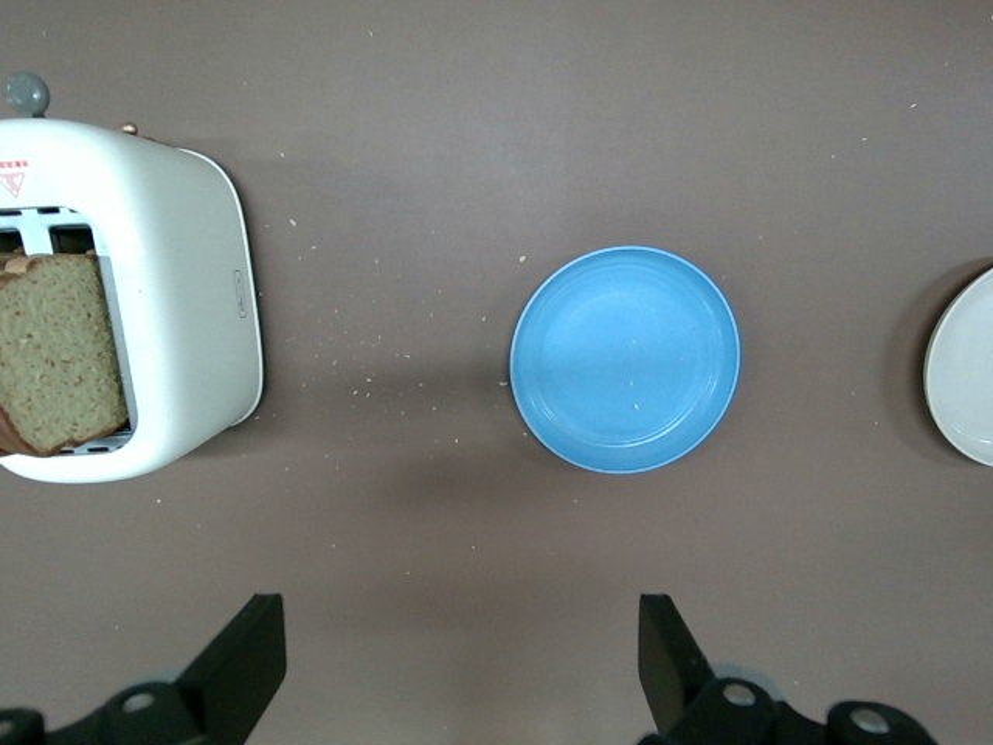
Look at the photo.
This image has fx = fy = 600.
Would the gripper, opening to 100 mm, be wide enough for the blue plate at (626, 349)?
=> no
In the picture, would the toaster be moved right or left to get to the blue plate at (626, 349)?
=> right
Please state whether the blue plate at (626, 349) is down or up from the toaster in the image frame.
=> down
Does the toaster have to move farther from or closer to the camera to get to the blue plate at (626, 349)?
=> farther
